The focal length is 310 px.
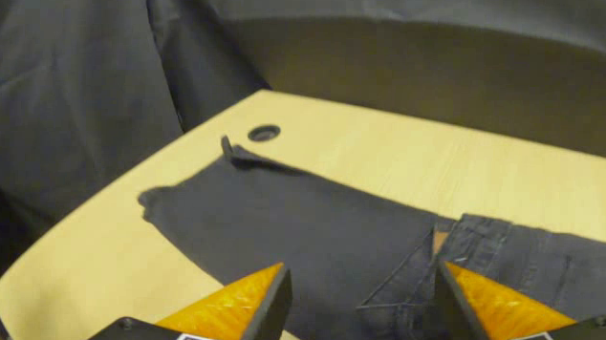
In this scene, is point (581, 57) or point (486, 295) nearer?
point (486, 295)

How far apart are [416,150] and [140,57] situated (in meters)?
0.754

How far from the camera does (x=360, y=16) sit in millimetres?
390

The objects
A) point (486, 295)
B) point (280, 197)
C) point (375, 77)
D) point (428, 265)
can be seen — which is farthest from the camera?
point (375, 77)

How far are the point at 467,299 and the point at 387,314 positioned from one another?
120 millimetres

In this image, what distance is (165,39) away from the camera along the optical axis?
0.658 m

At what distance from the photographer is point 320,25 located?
44.1cm

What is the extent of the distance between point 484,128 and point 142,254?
512 millimetres

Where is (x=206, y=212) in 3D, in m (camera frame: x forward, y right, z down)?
(0.348, -0.114, 0.057)

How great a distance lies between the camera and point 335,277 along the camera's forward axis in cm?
24.9

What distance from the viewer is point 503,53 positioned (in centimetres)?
31.1

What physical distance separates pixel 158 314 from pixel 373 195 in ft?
0.884

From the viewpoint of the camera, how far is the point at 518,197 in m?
0.301

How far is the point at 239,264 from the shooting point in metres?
0.280

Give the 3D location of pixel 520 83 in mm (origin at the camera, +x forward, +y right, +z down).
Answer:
(329, 293, -132)

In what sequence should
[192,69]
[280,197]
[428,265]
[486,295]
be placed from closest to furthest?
[486,295] < [428,265] < [280,197] < [192,69]

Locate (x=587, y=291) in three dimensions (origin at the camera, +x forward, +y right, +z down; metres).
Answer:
(0.151, 0.220, 0.124)

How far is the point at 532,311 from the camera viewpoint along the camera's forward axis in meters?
0.081

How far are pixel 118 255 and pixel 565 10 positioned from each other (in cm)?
63.4

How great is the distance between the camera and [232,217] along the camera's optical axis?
335mm

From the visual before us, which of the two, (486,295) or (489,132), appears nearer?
(486,295)

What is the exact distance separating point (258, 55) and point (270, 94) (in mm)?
100

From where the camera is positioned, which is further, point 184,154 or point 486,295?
point 184,154
